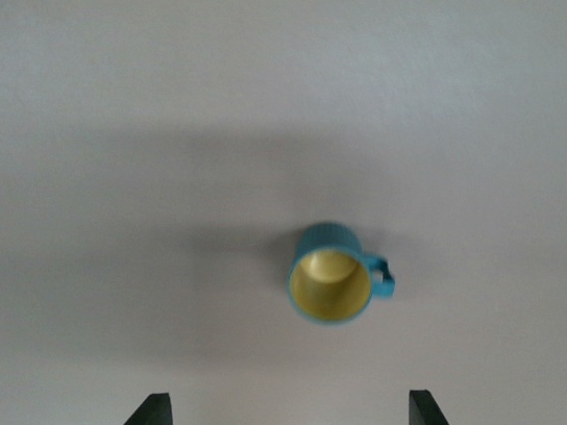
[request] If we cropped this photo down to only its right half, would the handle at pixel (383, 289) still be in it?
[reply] yes
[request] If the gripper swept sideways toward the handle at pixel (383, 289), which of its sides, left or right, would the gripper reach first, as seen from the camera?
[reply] left
